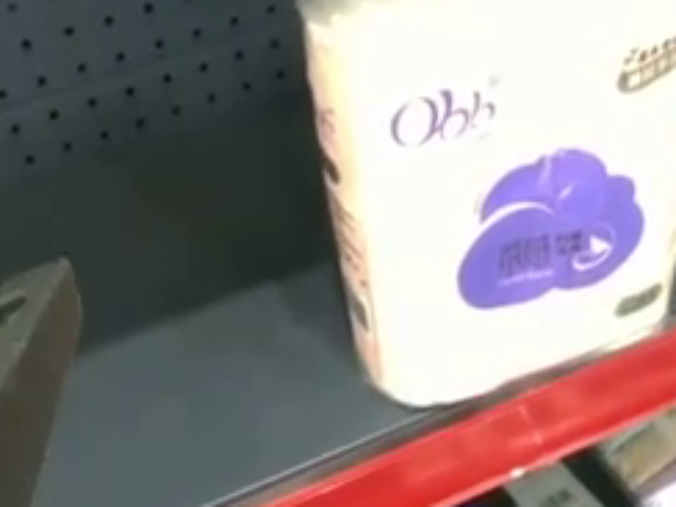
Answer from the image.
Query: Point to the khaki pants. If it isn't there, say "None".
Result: None
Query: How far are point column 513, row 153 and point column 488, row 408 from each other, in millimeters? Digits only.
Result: 137
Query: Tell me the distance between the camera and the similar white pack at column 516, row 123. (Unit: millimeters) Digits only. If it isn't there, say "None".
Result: 339
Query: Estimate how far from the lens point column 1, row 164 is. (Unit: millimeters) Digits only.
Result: 589
